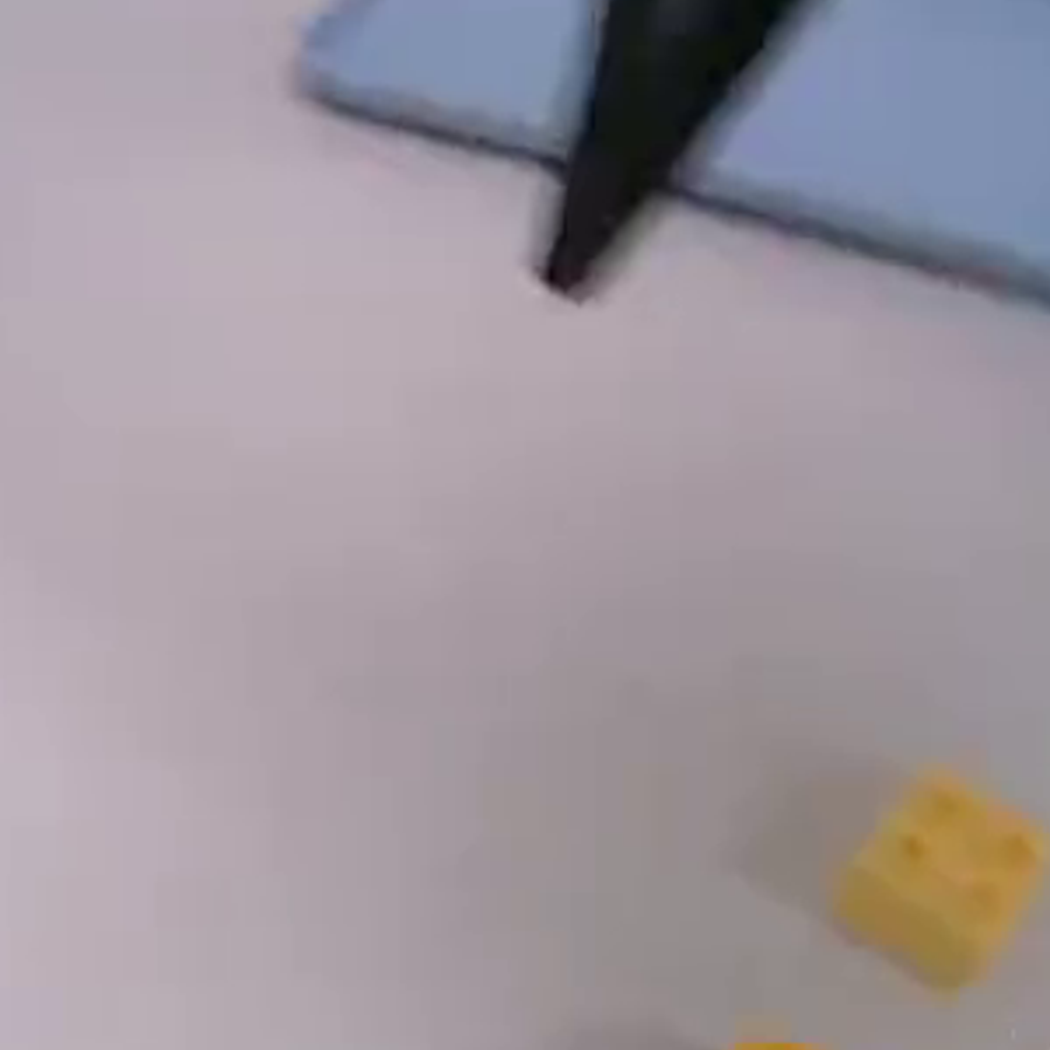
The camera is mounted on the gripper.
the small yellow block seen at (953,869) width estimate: 32 millimetres
